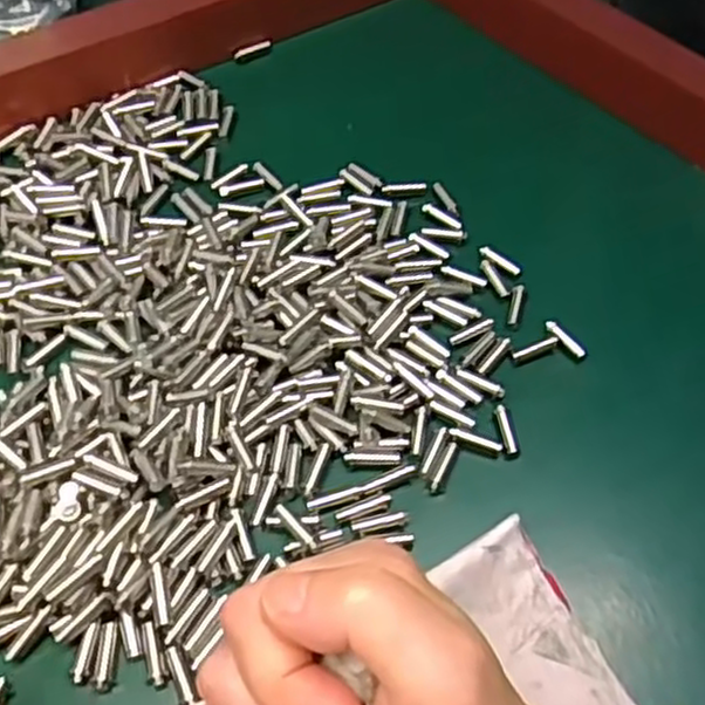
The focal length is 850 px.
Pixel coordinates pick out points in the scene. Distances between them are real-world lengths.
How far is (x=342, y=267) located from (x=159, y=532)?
135 mm

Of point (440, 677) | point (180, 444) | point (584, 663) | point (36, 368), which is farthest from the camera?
point (36, 368)

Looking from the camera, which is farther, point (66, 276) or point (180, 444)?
point (66, 276)

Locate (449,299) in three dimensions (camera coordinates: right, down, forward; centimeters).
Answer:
(4.1, -2.3, 36.3)

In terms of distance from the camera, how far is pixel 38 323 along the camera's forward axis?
0.36 metres

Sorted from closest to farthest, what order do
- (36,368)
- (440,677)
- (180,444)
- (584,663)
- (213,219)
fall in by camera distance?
(440,677) < (584,663) < (180,444) < (36,368) < (213,219)

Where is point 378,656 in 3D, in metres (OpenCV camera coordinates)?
(0.006, 0.064, 0.185)

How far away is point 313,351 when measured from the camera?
346 millimetres

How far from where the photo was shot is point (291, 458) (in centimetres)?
32.6

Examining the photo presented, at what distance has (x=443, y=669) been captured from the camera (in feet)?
0.60

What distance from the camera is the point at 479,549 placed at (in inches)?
11.56

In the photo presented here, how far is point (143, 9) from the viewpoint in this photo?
44.6 cm

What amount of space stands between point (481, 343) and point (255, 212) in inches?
4.79

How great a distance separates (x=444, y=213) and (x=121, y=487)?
186 mm

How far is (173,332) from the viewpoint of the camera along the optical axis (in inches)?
13.84

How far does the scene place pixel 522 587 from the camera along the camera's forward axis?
0.29 meters

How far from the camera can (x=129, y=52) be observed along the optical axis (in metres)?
0.44

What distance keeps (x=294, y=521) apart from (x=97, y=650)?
0.07 metres

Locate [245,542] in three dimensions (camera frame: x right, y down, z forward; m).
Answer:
(-0.038, 0.067, 0.309)

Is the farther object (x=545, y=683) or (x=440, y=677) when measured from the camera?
(x=545, y=683)

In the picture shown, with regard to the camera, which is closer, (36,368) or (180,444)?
(180,444)

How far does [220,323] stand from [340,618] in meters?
0.19

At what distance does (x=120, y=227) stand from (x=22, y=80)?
0.11 metres
